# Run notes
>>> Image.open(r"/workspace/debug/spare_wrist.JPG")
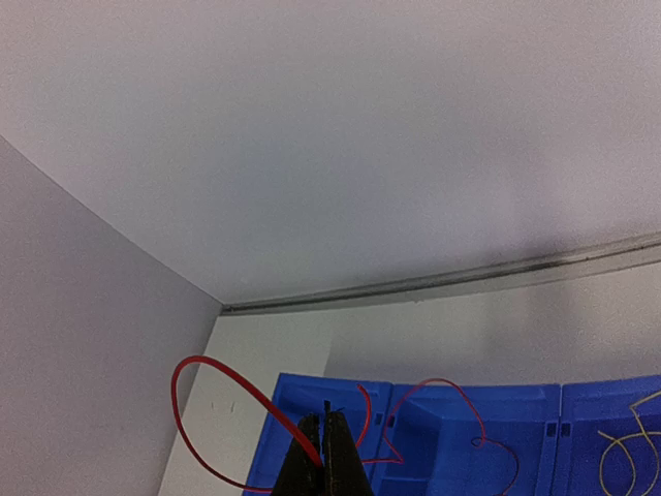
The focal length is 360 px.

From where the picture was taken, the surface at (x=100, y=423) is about 0.524 m away.
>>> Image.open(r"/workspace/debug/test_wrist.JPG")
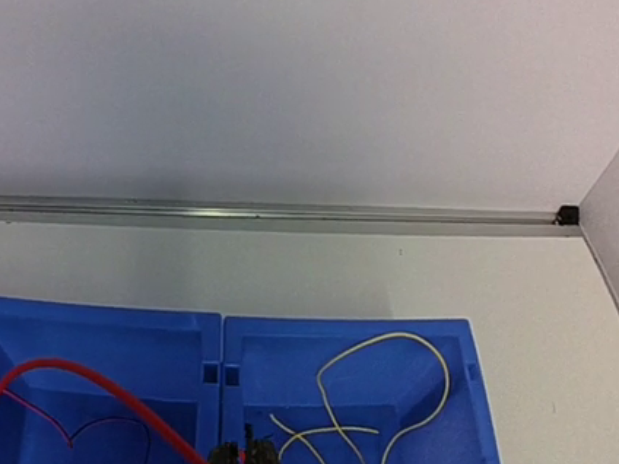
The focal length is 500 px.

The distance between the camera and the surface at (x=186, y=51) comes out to 0.364 m.
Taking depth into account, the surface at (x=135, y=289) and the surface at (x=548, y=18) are 0.425 m apart.
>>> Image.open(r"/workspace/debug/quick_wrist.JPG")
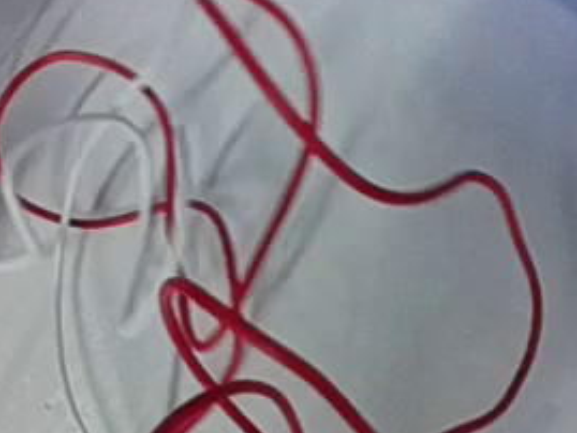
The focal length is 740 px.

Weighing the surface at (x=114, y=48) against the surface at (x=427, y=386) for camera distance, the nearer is the surface at (x=427, y=386).
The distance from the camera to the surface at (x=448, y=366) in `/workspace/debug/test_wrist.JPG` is 0.298 m.
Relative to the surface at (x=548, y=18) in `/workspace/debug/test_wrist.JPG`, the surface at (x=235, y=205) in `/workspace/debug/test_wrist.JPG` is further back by 0.121 m.
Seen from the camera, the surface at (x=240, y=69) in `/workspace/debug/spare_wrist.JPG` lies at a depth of 0.300 m.
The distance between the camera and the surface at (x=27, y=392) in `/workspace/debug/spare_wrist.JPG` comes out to 0.430 m.
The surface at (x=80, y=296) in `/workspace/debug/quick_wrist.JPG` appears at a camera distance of 0.153 m.
